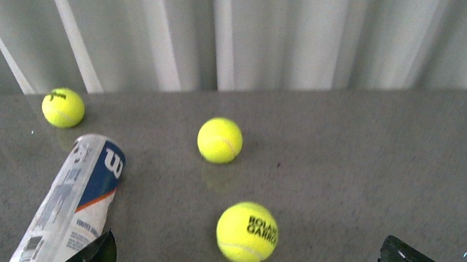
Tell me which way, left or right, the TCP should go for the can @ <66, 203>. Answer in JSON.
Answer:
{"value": "left"}
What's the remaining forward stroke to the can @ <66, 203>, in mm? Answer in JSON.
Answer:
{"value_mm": 207}
